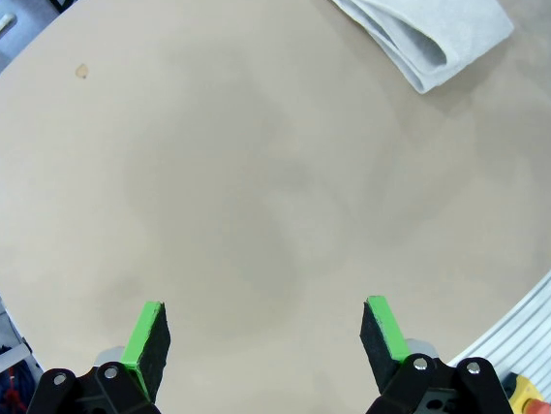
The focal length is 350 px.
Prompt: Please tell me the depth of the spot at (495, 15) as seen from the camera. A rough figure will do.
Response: 32 cm

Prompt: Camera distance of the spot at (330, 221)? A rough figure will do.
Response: 33 cm

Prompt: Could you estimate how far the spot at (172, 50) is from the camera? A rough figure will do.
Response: 33 cm

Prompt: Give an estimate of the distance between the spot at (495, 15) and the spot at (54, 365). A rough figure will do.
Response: 68 cm

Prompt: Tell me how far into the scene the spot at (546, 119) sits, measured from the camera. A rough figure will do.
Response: 32 cm

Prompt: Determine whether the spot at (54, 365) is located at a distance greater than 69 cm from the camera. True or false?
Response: false

